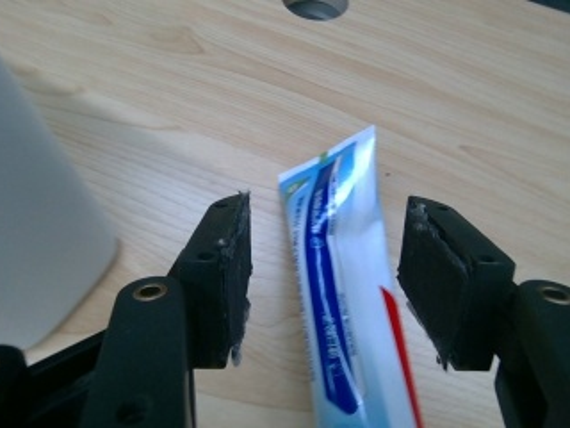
is point [325, 200] behind the light wooden bench seen at [496, 115] depth-wise
A: Yes
B: No
B
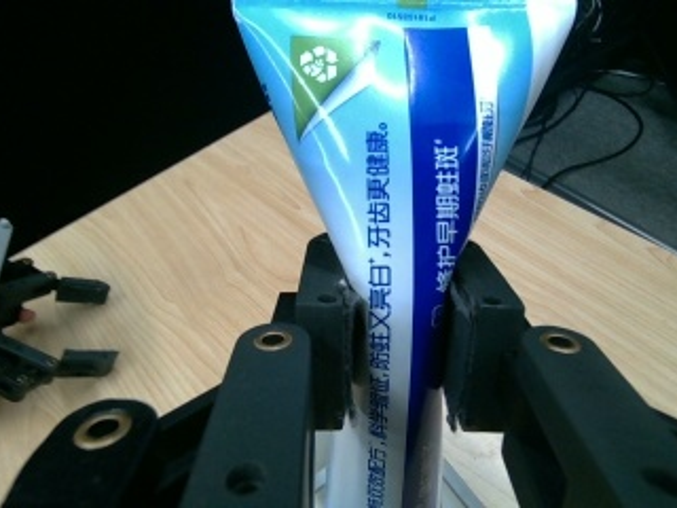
is the tube seen at [403, 178] behind point [519, 214] depth-wise
A: No
B: Yes
A
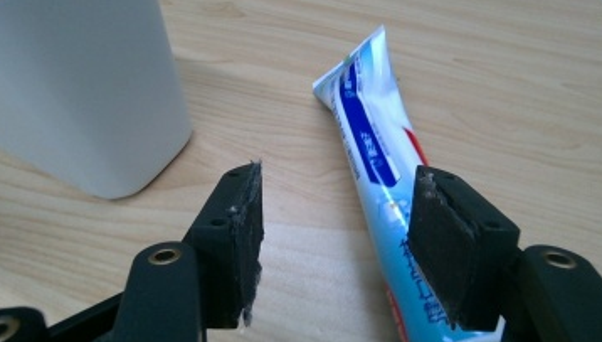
is point [34, 19] behind the toothpaste tube seen at [380, 199] depth-wise
A: No
B: Yes
A
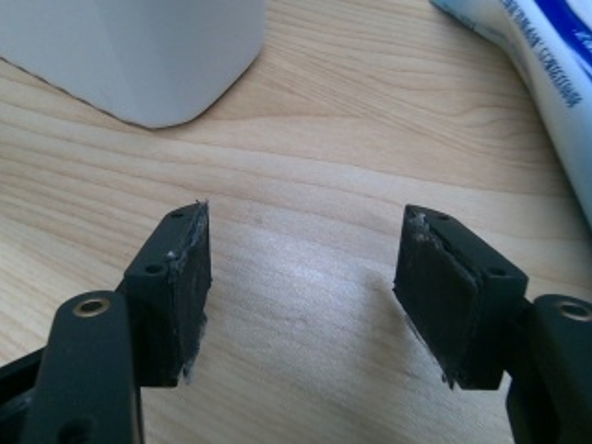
is the white tub seen at [121, 45] behind point [47, 145] depth-wise
A: Yes
B: No
B
